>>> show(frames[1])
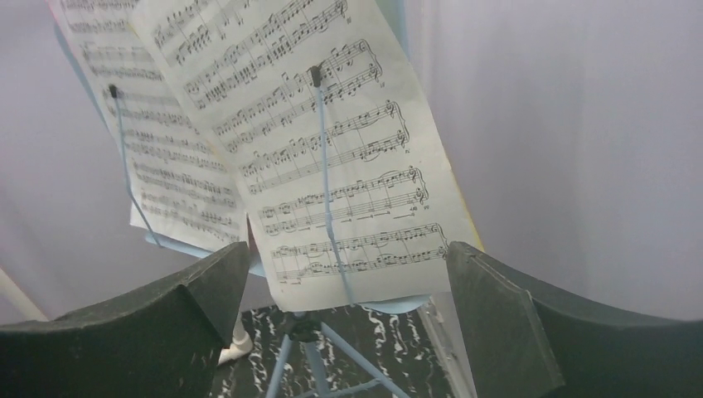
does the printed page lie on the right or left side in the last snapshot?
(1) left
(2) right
1
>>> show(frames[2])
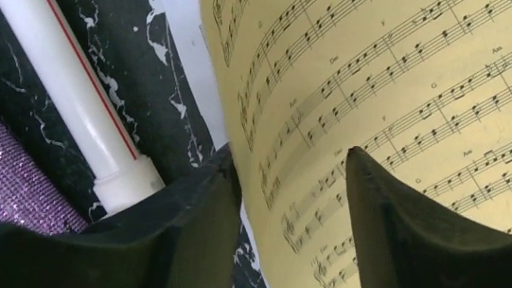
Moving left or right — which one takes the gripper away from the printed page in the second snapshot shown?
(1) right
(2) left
2
